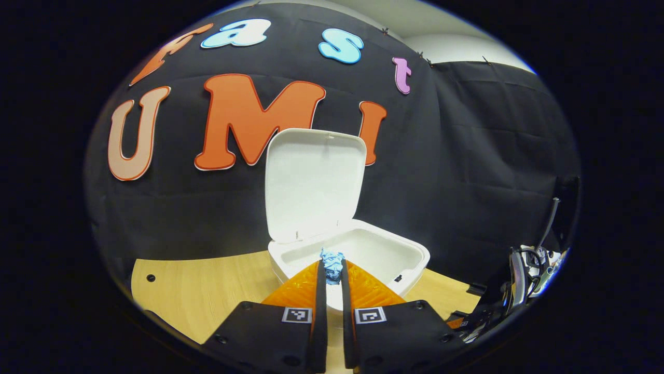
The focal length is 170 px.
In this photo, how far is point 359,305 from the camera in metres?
0.066

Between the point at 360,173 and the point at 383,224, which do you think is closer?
the point at 360,173

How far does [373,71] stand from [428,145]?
0.530m

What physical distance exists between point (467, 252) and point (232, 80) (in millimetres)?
1326

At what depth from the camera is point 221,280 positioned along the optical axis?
14.50 inches

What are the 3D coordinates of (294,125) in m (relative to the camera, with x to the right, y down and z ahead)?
(-0.113, -0.223, 0.452)

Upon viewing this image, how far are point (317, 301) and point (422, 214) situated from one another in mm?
993

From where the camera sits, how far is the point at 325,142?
247 millimetres

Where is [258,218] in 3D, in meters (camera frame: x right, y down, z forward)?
(-0.243, 0.103, 0.503)

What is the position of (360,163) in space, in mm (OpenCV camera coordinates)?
(55, -60, 312)

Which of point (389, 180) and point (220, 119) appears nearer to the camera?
point (220, 119)

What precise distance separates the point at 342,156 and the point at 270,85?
1.117ft

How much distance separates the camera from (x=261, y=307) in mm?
55

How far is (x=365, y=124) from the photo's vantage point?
1.950 feet

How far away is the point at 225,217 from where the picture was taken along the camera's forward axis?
43.6 cm

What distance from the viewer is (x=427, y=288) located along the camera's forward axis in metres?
0.402

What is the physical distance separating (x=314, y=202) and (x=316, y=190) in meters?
0.024

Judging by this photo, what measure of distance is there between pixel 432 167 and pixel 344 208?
79.0 cm

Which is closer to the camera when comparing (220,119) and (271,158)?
(271,158)

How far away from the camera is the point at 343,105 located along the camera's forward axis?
0.515 m

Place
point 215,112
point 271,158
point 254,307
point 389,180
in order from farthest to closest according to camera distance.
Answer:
point 389,180 → point 215,112 → point 271,158 → point 254,307

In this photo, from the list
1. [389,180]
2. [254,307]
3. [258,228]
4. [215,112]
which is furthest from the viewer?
[389,180]

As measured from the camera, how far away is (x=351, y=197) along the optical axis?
1.081 feet
